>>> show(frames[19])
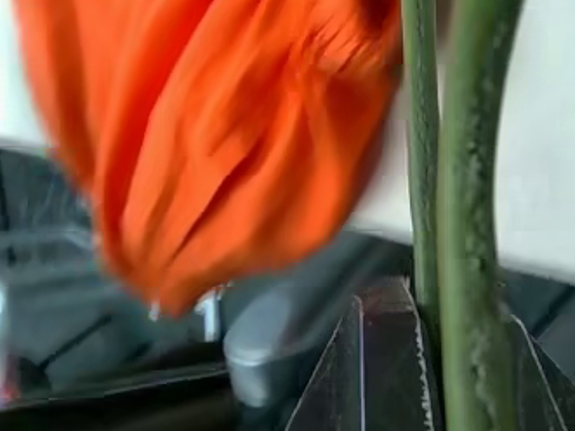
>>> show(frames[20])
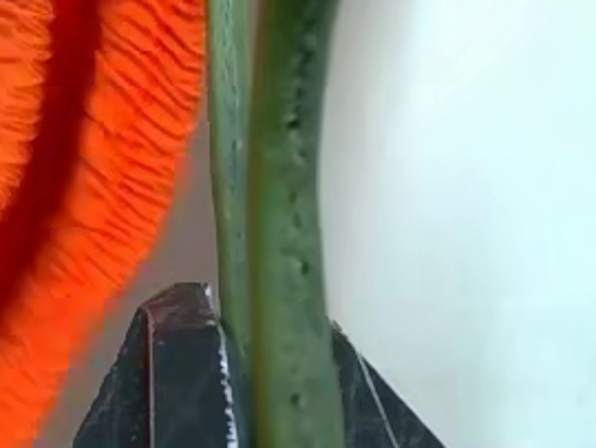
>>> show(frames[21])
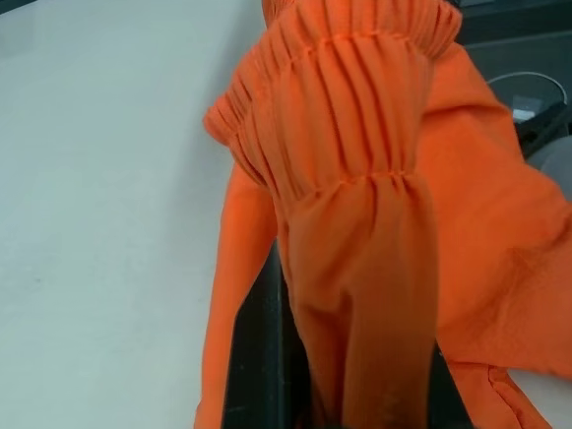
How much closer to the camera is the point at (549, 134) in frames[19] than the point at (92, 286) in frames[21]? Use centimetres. 9.7 cm.
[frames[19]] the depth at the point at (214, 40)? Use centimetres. 20.5 cm.
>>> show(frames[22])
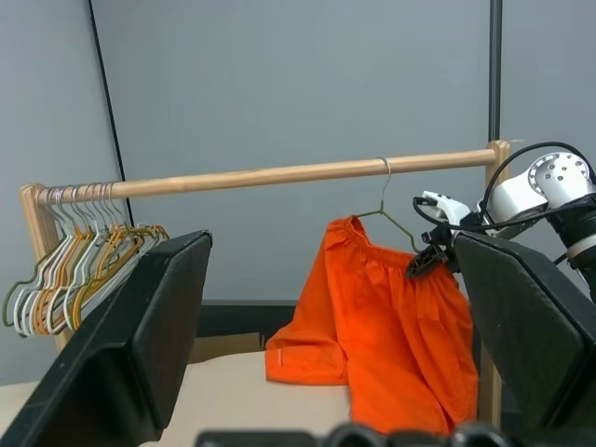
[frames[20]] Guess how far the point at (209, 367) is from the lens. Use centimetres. 7.1 cm.
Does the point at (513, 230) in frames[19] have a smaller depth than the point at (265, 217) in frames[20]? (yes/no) No.
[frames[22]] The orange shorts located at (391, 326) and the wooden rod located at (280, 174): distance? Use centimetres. 31.1 cm.
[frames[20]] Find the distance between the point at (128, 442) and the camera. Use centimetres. 6.7 cm.
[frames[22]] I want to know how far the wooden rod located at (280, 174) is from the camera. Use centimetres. 63.0 cm.
